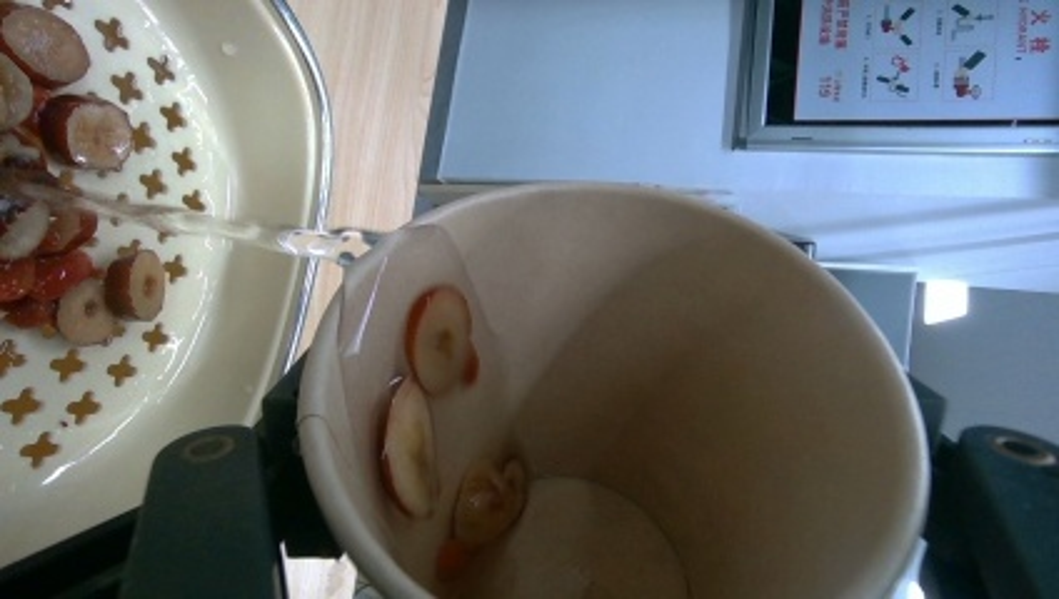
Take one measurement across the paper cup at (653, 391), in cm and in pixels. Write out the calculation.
Actual size ≈ 7.8 cm
Edges: (300, 391), (910, 391)
Size in the image = 910 - 300 = 610 px
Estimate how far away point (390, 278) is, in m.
0.083
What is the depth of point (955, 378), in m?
1.859
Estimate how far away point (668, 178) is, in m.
1.461
